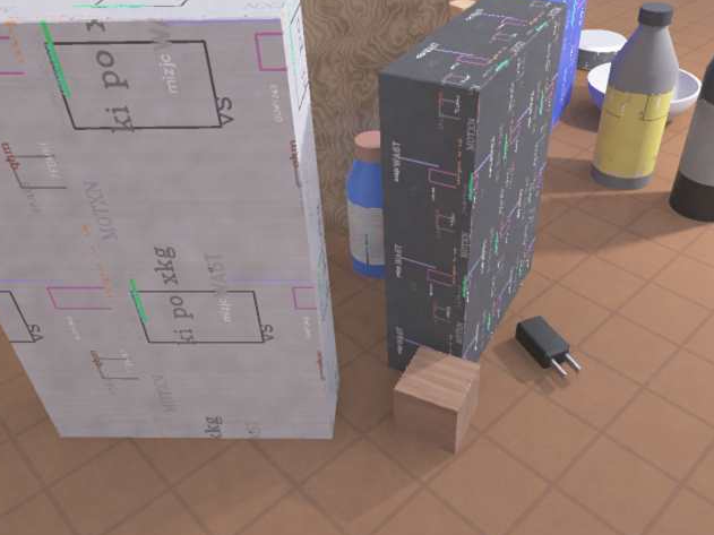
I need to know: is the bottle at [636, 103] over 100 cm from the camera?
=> no
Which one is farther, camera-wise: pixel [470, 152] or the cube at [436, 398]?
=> cube at [436, 398]
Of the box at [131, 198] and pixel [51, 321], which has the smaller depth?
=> box at [131, 198]
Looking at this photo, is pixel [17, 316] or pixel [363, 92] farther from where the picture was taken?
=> pixel [363, 92]
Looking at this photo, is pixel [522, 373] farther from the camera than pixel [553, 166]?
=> no
